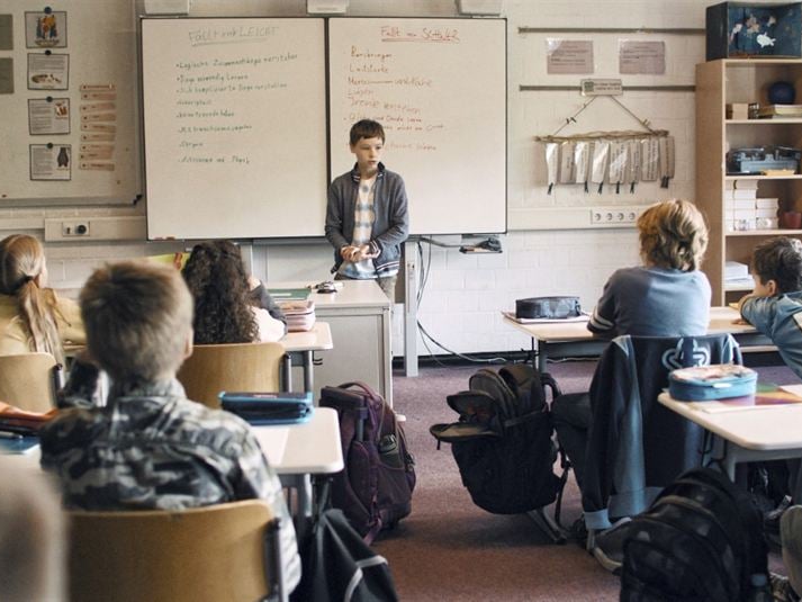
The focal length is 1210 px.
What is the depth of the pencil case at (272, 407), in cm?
282.0
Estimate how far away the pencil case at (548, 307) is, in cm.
462.9
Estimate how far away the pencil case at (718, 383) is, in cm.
302.5
